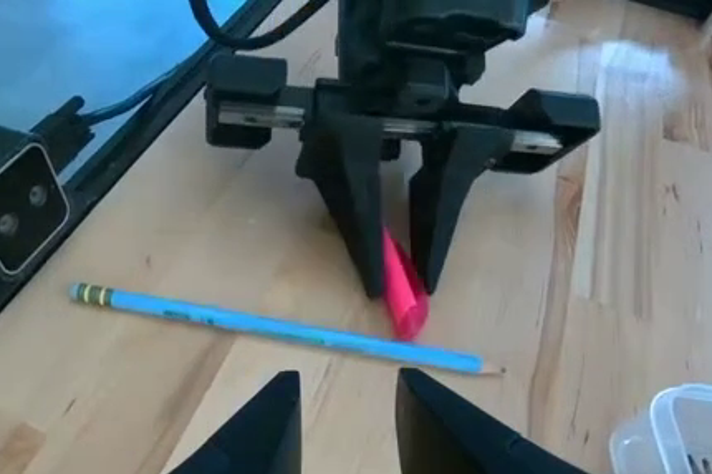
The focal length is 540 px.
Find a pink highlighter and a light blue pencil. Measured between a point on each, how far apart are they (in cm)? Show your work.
Pink highlighter: at (404, 289), depth ~ 23.6 cm
Light blue pencil: at (95, 295), depth ~ 23.1 cm
Difference in the image plane ~ 13.4 cm
Depth difference = 23.6 - 23.1 = 0.5 cm
Total distance = sqrt(difference in the image plane**2 + depth difference**2) = sqrt(13.4**2 + 0.5**2) = 13.4 cm
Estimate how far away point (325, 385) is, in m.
0.220
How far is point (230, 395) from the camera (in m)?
0.214
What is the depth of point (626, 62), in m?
0.386
